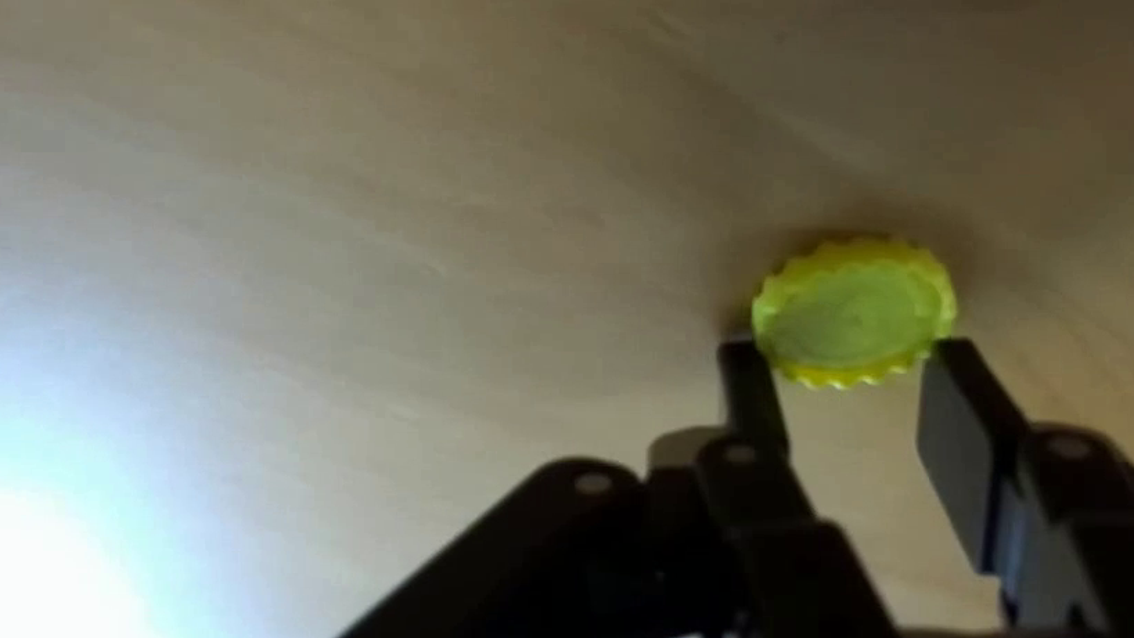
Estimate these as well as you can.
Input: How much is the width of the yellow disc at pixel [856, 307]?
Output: 3.3 centimeters
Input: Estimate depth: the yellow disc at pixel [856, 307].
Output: 15.6 centimeters
